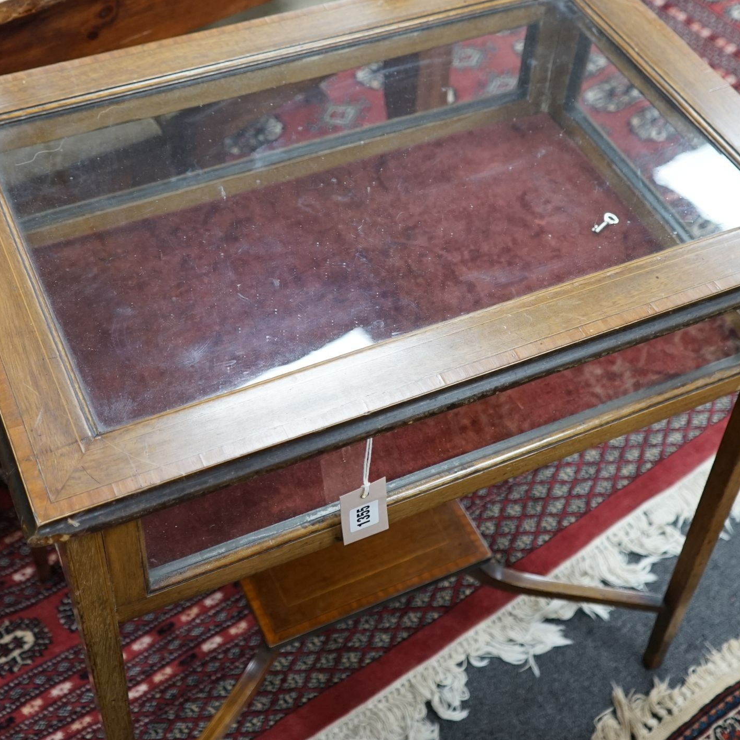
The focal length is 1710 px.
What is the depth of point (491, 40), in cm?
146.4
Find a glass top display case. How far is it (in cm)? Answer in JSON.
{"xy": [359, 253], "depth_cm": 130.0}
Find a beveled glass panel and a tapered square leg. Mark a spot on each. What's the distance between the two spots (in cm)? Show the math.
Beveled glass panel: pixel (345, 197), depth ≈ 135.3 cm
Tapered square leg: pixel (737, 457), depth ≈ 144.6 cm
Offset across the image ≈ 39.5 cm
Depth offset = 144.6 − 135.3 = 9.3 cm
Straight-line distance = √(offset across the image² + depth offset²) = √(39.5² + 9.3²) = 40.6 cm
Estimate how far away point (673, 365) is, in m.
1.357
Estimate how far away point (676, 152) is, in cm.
135.0
